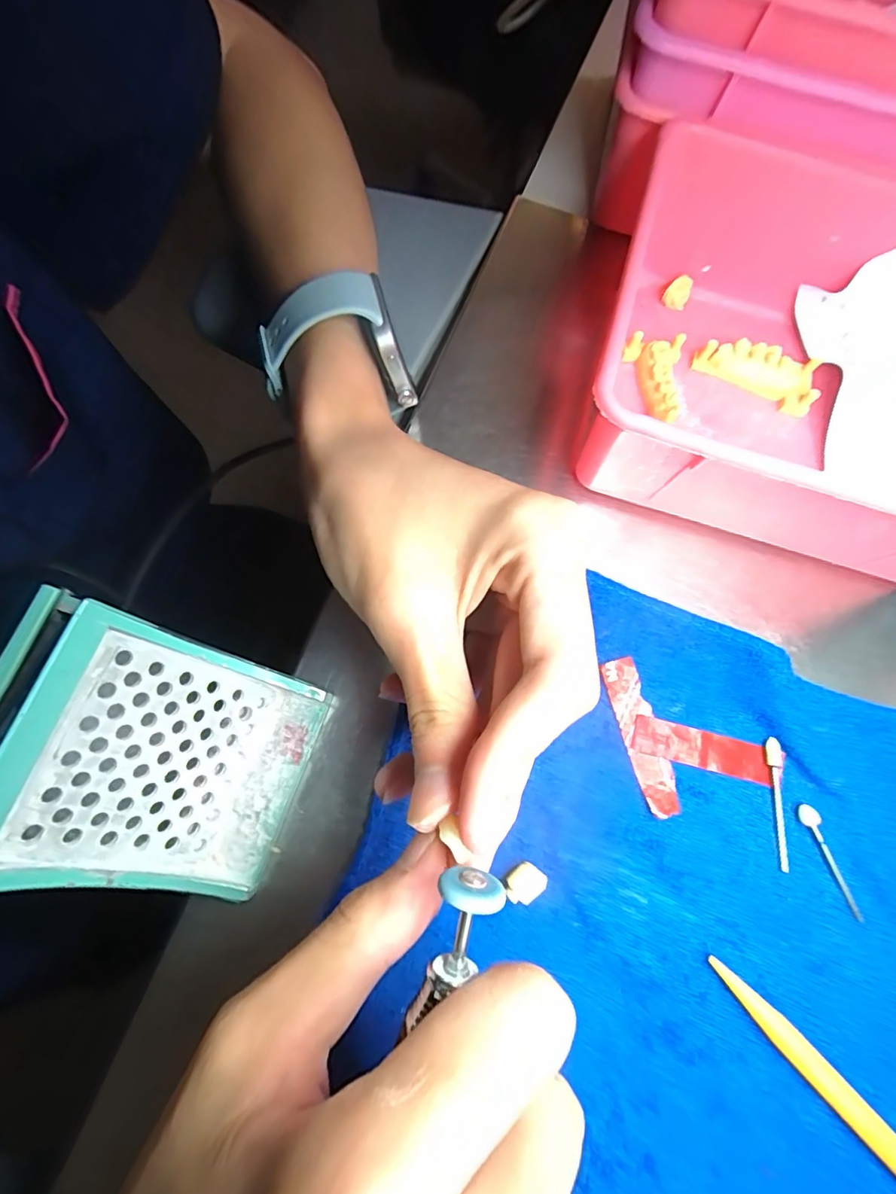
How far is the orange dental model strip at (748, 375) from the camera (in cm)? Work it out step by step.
Opposite edges: (698, 349), (818, 398)
Actual span ≈ 6.0 cm
Span in pixels = sqrt((818 - 698)^2 + (398 - 349)^2) = 130 px
Focal length ≈ 520 px
Depth = focal length * actual span / span in pixels = 520 * 6.0 / 130 = 24.0 cm
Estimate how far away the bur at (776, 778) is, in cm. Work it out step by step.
Opposite edges: (772, 737), (789, 872)
Actual span ≈ 5.1 cm
Span in pixels = sqrt((789 - 772)^2 + (872 - 737)^2) = 136 px
Depth = focal length * actual span / span in pixels = 520 * 5.1 / 136 = 19.5 cm
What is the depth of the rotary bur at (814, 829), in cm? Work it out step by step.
Opposite edges: (799, 804), (862, 916)
Actual span ≈ 4.7 cm
Span in pixels = sqrt((862 - 799)^2 + (916 - 804)^2) = 129 px
Depth = focal length * actual span / span in pixels = 520 * 4.7 / 129 = 18.9 cm
